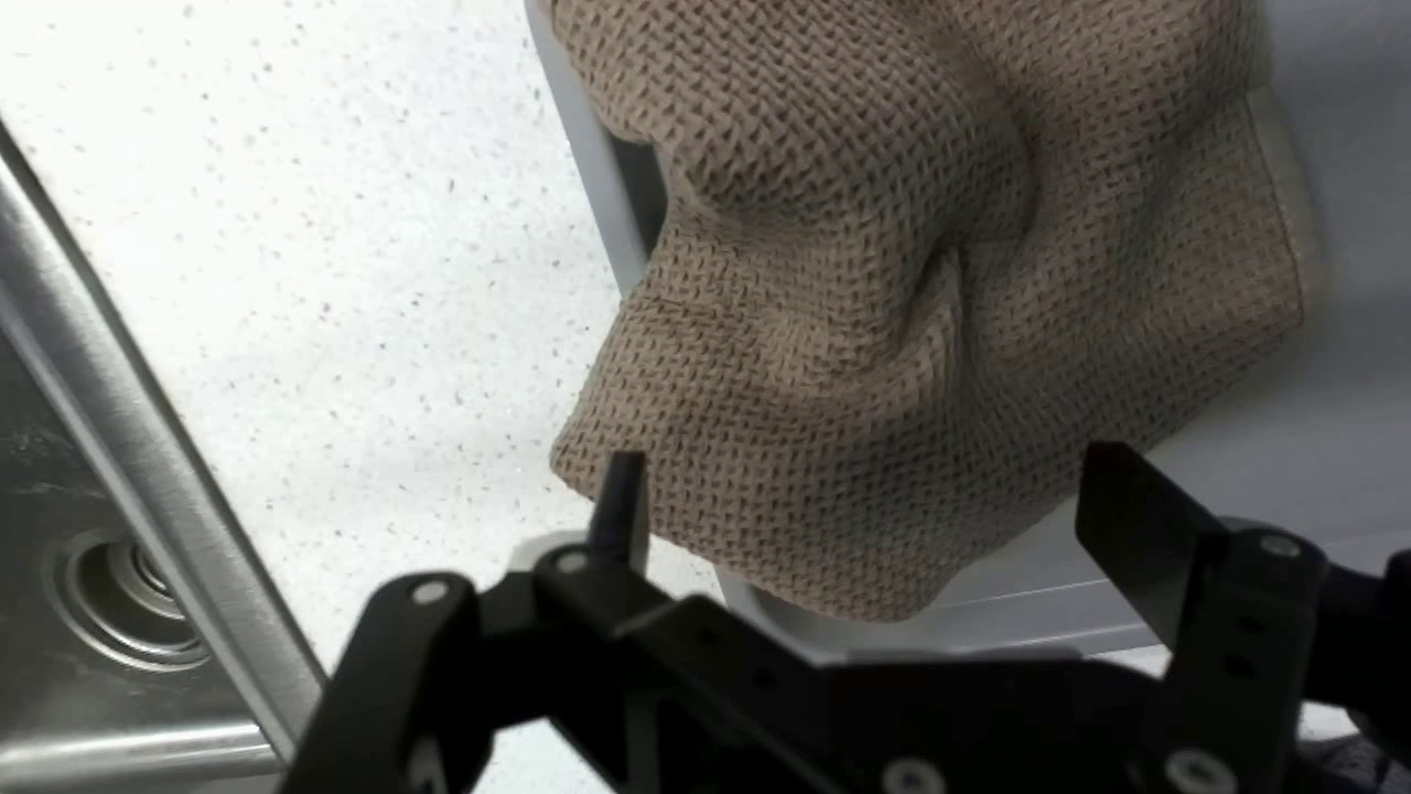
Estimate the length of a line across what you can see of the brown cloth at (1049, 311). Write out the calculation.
True size ≈ 19.7 cm
Endpoints: (618, 311), (1311, 311)
Apparent size = 1311 − 618 = 693 px
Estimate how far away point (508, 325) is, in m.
0.271
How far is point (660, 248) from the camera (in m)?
0.234
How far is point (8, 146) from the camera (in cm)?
25.5
